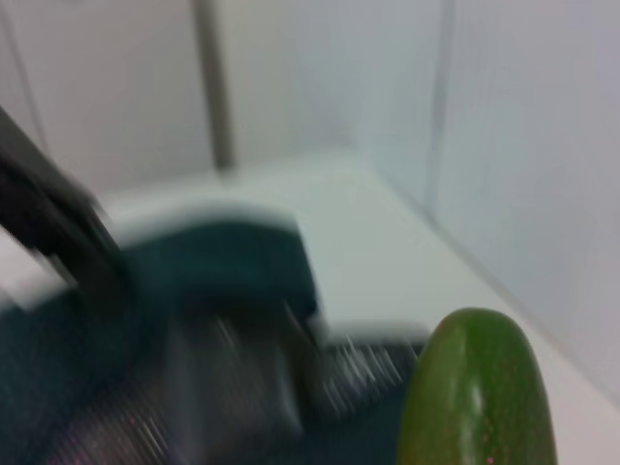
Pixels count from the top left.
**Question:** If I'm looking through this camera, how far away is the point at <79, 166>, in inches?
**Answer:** 51.1 in.

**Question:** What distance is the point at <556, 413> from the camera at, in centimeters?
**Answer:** 48.0 cm.

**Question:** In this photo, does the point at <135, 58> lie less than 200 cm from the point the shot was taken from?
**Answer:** Yes.

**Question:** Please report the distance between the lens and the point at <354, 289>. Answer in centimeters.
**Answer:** 59.6 cm.

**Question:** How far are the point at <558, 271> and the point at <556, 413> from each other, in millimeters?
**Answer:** 115 mm.

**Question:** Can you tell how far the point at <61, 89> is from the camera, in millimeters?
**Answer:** 1200 mm.

